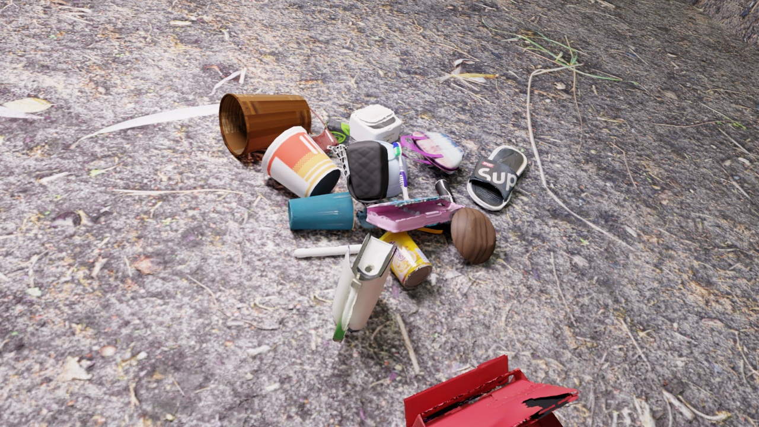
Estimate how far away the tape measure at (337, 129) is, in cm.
127.2
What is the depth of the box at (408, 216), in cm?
108.2
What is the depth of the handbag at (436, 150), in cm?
124.3
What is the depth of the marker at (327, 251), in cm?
103.8
